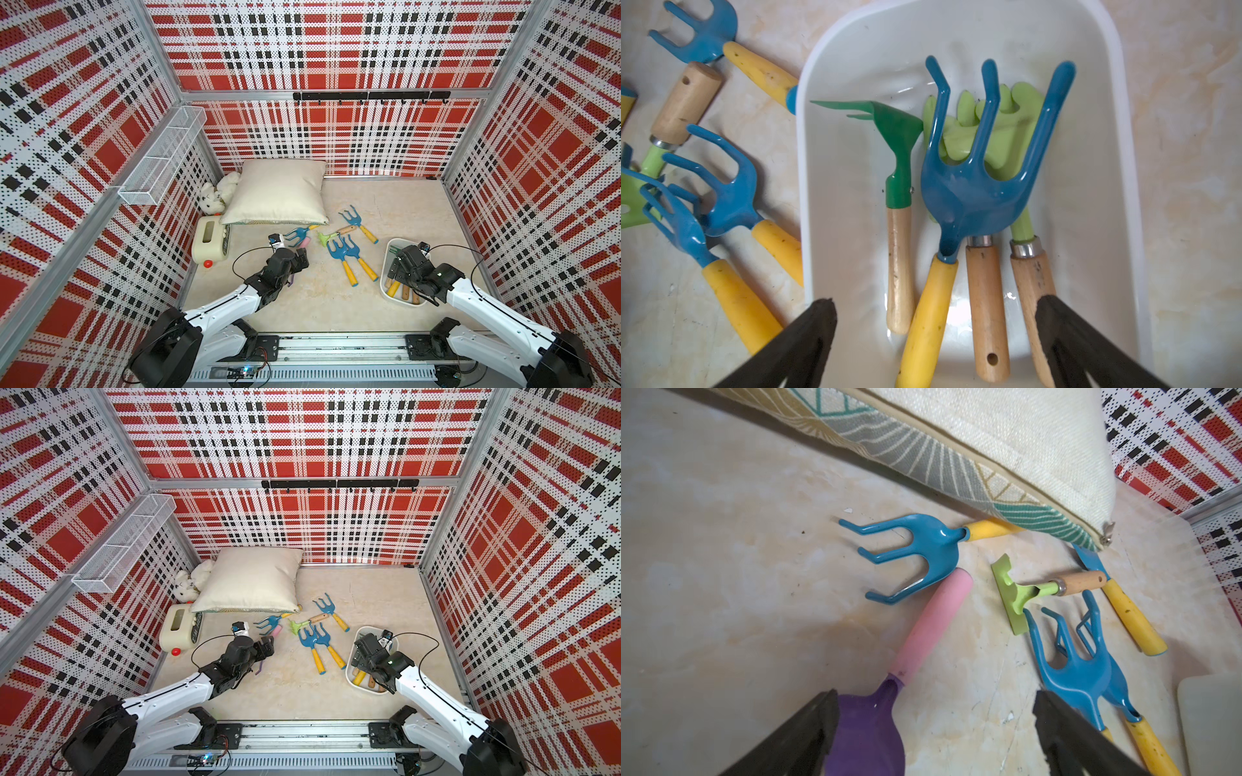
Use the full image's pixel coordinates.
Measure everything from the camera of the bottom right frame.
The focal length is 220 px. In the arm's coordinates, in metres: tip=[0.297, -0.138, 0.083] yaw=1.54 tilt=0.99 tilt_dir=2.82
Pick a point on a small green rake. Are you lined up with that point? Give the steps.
Small green rake: at (1018, 593)
Where the gripper would land if lowered straight down: (899, 700)
Error right in the picture ≈ 0.112 m
Error up in the picture ≈ 0.088 m
Picture right, in the arm's axes = (cos(yaw), sin(yaw)) = (cos(1.54), sin(1.54)) = (0.031, 1.000)
Picture up, in the arm's axes = (-sin(yaw), cos(yaw)) = (-1.000, 0.031)
Move = error right * picture right + error up * picture up = 0.112 * (0.031, 1.000) + 0.088 * (-1.000, 0.031) = (-0.085, 0.115) m
New position = tip + move = (0.297, -0.138) + (-0.085, 0.115) = (0.212, -0.023) m
Length of the move = sqrt((-0.085)^2 + 0.115^2) = 0.143 m
Lined up (within 0.02 m)? 0.143 >= 0.02, so no
